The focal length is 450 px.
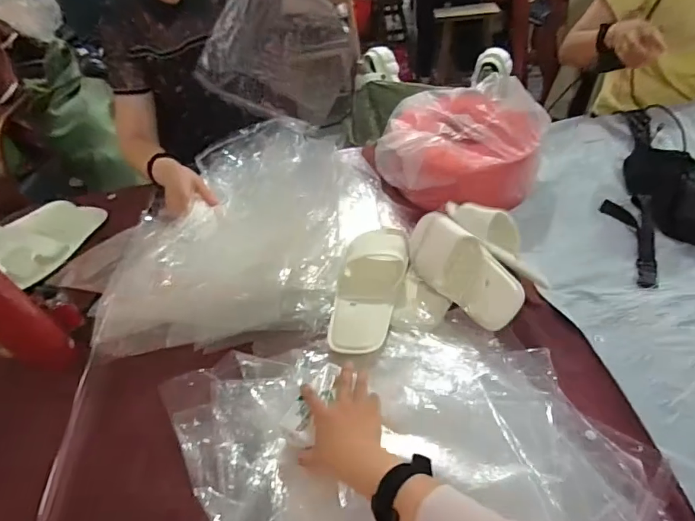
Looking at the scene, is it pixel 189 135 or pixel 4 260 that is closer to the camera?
pixel 4 260

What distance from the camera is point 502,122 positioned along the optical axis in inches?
31.87

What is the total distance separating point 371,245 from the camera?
782 millimetres

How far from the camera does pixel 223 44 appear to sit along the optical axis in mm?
839

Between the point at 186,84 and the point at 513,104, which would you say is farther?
the point at 186,84

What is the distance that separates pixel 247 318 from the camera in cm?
71.6

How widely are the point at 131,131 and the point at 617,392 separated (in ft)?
3.584

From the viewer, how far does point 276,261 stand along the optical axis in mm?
726

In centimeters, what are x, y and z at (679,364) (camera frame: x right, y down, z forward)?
(44.7, 14.1, 55.5)

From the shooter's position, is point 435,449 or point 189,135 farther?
point 189,135

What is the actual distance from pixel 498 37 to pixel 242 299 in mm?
1985

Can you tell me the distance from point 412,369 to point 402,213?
0.366m

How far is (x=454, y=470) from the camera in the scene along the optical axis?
1.611 ft

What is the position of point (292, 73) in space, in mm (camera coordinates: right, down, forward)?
(-105, -372, 932)

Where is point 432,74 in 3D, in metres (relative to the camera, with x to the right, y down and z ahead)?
(0.440, -0.927, 2.271)

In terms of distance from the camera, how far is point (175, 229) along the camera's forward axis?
818 mm

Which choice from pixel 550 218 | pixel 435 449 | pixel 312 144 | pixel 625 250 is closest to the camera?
pixel 435 449

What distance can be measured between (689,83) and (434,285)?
2.728 feet

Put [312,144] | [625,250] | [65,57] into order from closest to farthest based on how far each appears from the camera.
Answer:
1. [625,250]
2. [312,144]
3. [65,57]

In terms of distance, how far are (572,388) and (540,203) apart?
386mm

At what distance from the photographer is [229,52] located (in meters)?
0.852

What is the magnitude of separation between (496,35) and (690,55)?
130.1 cm

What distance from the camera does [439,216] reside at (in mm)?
686
